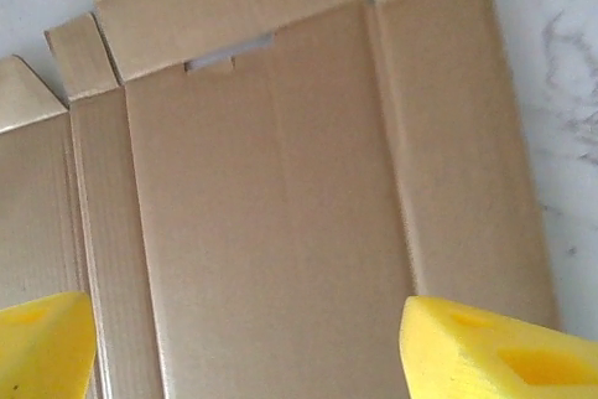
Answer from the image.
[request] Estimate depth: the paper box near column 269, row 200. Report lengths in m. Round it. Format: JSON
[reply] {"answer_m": 0.25}
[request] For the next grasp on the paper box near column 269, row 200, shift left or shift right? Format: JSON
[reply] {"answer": "right"}
